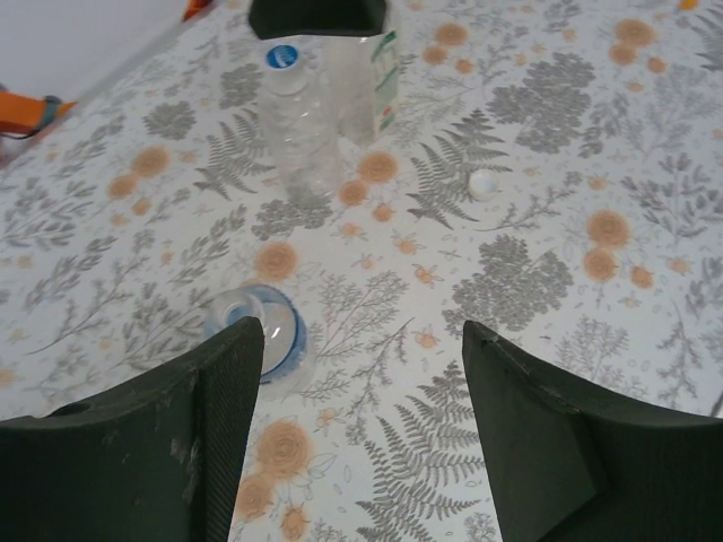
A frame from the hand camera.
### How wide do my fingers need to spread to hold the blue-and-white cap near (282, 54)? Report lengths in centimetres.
Approx. 2.7 cm

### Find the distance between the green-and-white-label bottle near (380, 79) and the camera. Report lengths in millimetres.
Approx. 404 mm

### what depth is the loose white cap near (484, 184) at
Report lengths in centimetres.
Approx. 44.2 cm

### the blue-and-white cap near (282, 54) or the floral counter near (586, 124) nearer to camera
The blue-and-white cap

